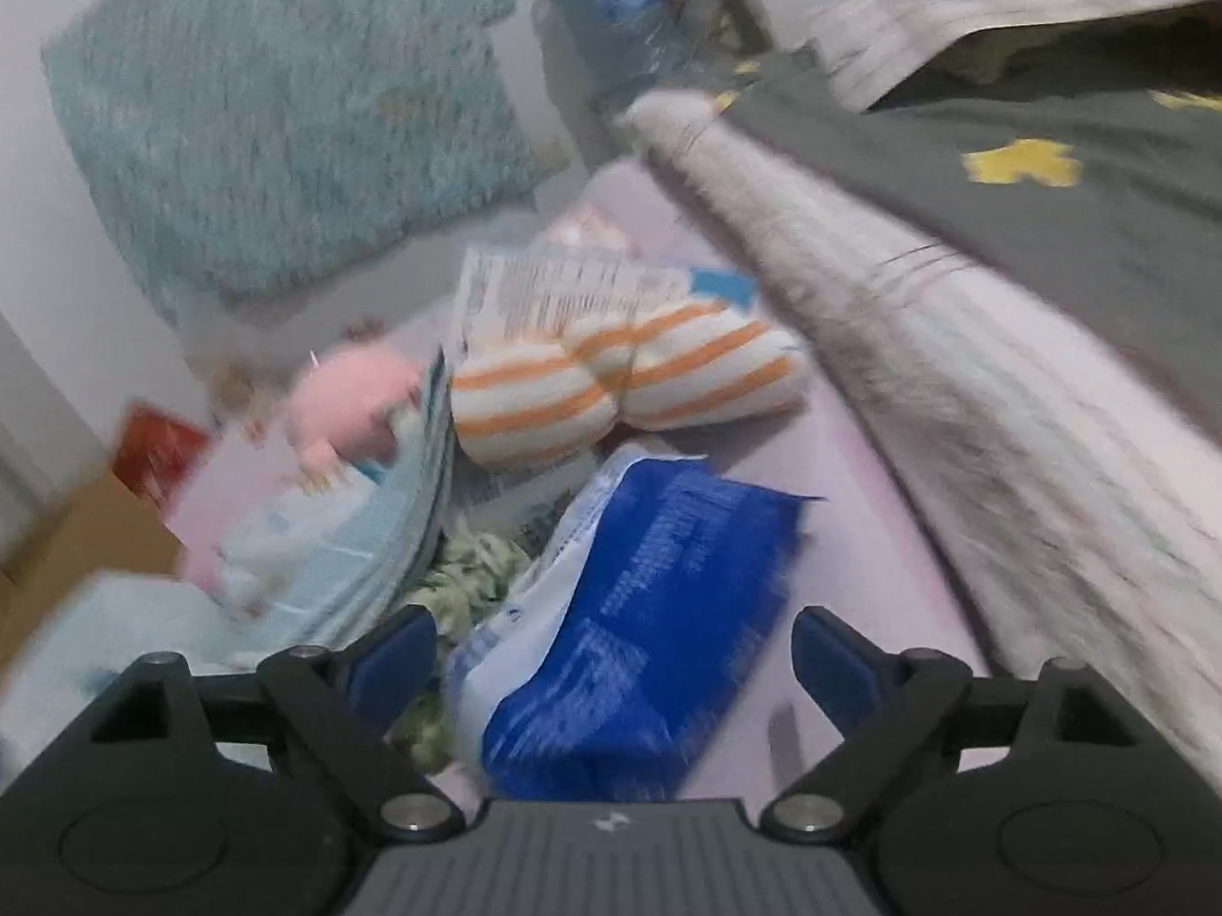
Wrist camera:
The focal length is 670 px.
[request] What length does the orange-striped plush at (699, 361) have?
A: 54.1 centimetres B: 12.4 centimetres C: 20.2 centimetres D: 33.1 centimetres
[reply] B: 12.4 centimetres
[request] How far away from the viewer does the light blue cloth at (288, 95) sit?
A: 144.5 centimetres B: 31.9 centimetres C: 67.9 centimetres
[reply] A: 144.5 centimetres
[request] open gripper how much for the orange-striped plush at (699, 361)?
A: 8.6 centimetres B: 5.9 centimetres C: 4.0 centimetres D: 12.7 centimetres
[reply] C: 4.0 centimetres
